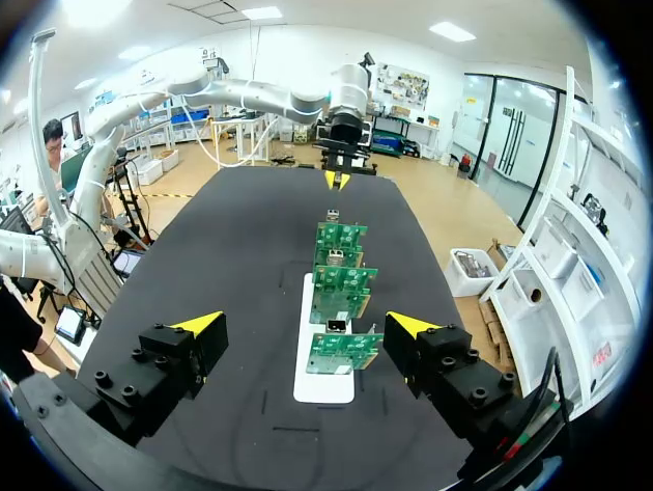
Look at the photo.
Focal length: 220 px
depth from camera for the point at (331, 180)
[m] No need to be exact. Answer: 0.47 m
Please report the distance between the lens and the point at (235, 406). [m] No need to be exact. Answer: 0.21 m
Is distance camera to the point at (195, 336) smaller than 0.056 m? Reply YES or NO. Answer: NO
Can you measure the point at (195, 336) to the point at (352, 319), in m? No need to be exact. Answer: 0.30 m
